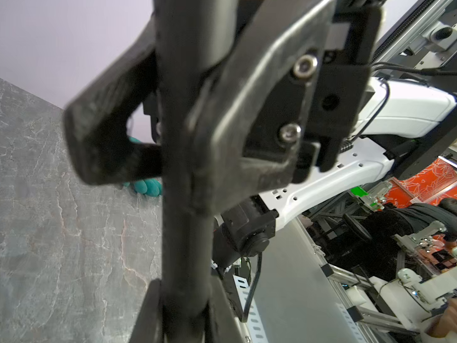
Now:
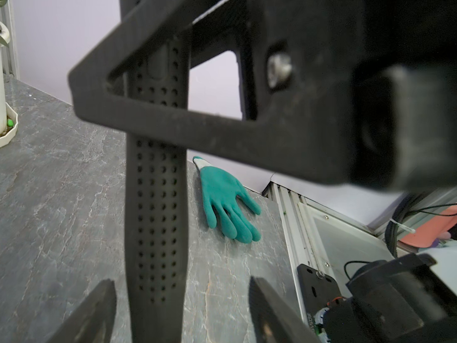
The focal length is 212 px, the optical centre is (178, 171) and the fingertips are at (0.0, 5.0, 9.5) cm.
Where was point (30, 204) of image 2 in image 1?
out of view
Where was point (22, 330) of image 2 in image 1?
out of view
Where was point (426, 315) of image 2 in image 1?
[251, 216]
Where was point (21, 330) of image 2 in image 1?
out of view
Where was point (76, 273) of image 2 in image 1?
out of view
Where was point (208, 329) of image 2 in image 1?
[124, 259]
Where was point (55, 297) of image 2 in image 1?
out of view
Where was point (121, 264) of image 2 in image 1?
[38, 219]
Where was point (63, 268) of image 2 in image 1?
out of view
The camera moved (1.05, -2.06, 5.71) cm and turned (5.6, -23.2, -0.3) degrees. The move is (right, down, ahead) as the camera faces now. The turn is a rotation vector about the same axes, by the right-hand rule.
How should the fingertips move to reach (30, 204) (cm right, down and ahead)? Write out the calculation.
Same point in image 1: out of view, so can't triangulate
Estimated depth ~ 27.8 cm
Right of the camera ~ -19.6 cm
Down from the camera ~ 4.0 cm
From the fingertips = (right, down, depth) - fingertips = (-19.6, 4.0, 27.8) - (0.0, 5.0, 9.5) = (-19.6, -1.0, 18.3) cm
Between the fingers? no
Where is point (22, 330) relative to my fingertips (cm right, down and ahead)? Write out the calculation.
Same point in image 1: out of view, so can't triangulate
Estimated depth ~ 18.9 cm
Right of the camera ~ -14.0 cm
Down from the camera ~ 13.3 cm
From the fingertips = (right, down, depth) - fingertips = (-14.0, 13.3, 18.9) - (0.0, 5.0, 9.5) = (-14.0, 8.3, 9.4) cm
Between the fingers? no
